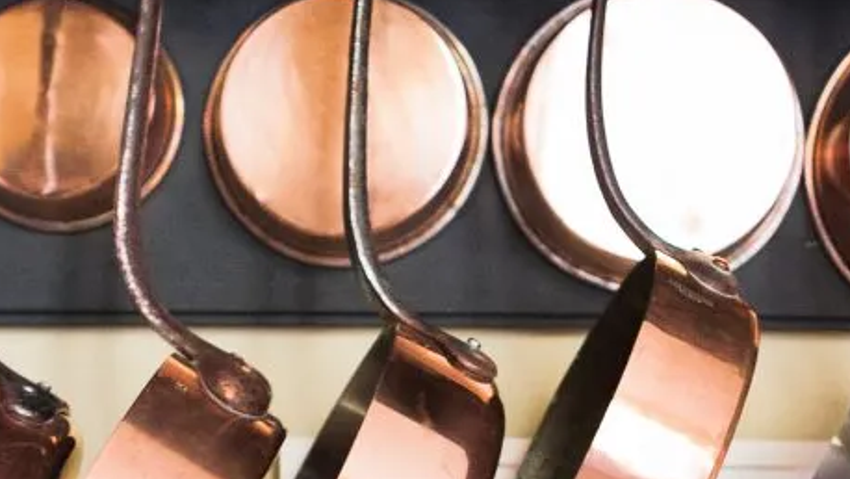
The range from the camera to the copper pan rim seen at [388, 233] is 29.5 inches.
